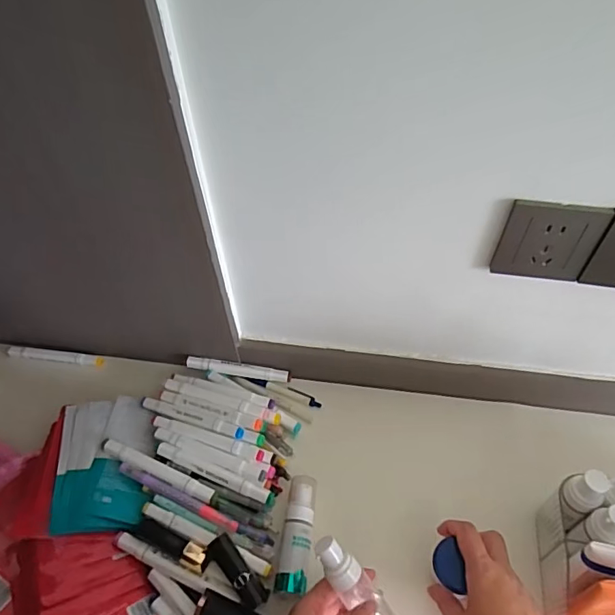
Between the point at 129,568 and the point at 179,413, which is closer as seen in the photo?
the point at 129,568

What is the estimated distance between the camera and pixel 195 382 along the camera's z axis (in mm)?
628

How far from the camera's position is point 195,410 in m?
0.594

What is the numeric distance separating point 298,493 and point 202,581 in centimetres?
13.1

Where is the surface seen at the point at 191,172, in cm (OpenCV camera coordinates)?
(-10.7, -12.4, 44.1)

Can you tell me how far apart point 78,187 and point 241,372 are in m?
0.309

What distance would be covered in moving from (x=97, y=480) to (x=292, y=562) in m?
0.228

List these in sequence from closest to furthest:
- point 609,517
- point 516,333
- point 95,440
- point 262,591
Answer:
point 609,517, point 262,591, point 95,440, point 516,333

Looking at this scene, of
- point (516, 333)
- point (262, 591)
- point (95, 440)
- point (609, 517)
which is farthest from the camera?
point (516, 333)

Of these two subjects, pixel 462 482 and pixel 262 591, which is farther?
pixel 462 482

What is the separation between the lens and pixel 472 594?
1.445ft

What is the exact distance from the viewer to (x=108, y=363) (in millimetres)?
696

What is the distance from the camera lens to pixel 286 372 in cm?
65.5

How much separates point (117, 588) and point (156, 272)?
340 millimetres

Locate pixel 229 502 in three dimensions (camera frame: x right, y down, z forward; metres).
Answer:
(-0.085, 0.214, 0.523)

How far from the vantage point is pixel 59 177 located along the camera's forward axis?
0.484 metres

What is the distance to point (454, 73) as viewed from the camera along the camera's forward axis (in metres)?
0.809

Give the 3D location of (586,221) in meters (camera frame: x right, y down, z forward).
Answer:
(0.252, -0.078, 0.432)

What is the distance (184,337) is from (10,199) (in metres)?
0.258

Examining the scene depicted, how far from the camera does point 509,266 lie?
481 millimetres

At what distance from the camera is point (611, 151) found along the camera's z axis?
0.755 metres

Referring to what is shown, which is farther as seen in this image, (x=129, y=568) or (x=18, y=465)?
(x=18, y=465)

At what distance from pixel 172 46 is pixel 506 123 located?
639 mm
